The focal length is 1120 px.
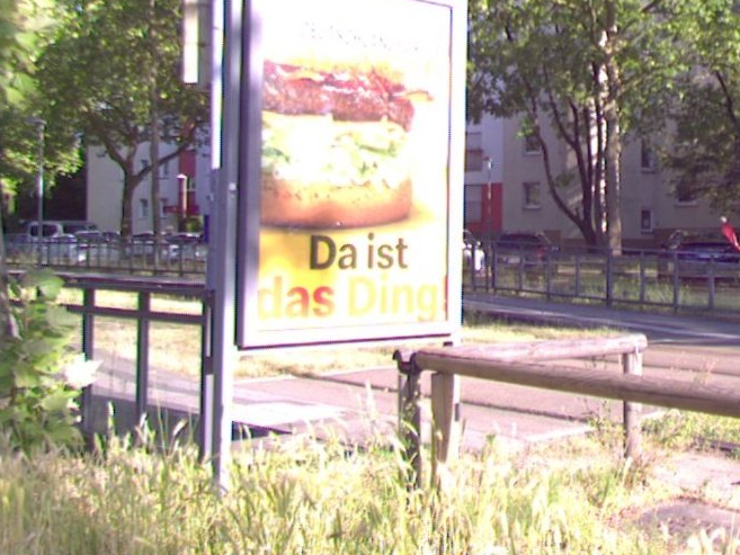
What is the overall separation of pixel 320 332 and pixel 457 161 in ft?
4.04

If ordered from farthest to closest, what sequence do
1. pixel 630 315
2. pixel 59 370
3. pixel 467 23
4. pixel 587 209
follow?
pixel 587 209 → pixel 630 315 → pixel 467 23 → pixel 59 370

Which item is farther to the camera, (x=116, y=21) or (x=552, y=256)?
(x=116, y=21)

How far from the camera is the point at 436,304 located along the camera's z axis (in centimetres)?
621

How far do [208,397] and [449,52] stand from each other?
14.2 feet

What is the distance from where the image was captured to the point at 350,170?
5883 millimetres

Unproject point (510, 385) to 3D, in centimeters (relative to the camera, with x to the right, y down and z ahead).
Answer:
(126, 95, 1010)

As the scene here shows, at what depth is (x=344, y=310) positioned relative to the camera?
19.2 feet

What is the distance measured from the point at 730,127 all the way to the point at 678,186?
884 cm

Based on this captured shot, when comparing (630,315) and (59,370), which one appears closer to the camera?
(59,370)

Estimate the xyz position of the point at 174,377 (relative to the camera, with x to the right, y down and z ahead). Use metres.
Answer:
(-1.75, 0.89, 11.11)

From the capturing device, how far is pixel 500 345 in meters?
5.24

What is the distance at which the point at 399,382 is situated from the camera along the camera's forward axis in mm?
10534

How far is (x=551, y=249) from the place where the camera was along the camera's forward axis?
749 inches

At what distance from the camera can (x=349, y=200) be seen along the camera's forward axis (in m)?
5.86

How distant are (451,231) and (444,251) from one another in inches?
4.7

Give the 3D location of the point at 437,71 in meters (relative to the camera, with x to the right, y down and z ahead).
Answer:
(0.37, -1.10, 6.18)

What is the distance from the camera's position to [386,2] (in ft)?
19.6

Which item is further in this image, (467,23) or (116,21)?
(116,21)

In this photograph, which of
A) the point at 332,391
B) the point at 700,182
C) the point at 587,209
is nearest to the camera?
the point at 332,391

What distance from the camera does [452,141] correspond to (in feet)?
20.5

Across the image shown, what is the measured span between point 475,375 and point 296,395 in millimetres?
1952

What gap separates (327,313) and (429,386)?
4452 millimetres
